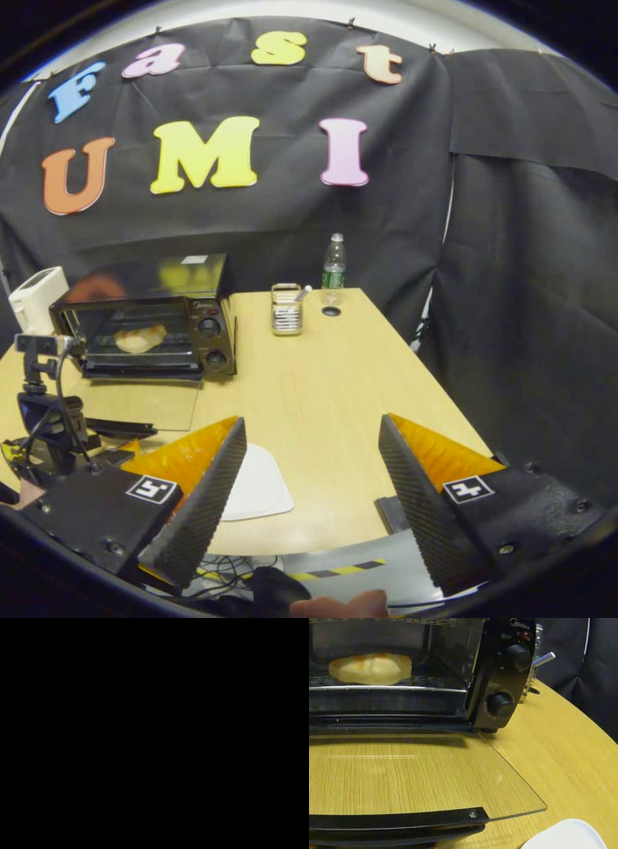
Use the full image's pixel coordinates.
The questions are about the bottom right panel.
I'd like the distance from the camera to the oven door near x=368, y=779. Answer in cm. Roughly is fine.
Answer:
19 centimetres.
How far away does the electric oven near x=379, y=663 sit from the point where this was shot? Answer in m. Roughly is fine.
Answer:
0.21 metres.
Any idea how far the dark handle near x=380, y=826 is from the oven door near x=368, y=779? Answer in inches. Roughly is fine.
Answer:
4 inches.
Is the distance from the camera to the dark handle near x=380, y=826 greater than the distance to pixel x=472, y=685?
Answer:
Nope.
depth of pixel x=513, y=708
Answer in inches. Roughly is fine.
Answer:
11 inches.
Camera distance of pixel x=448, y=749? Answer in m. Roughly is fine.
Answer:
0.26 metres.
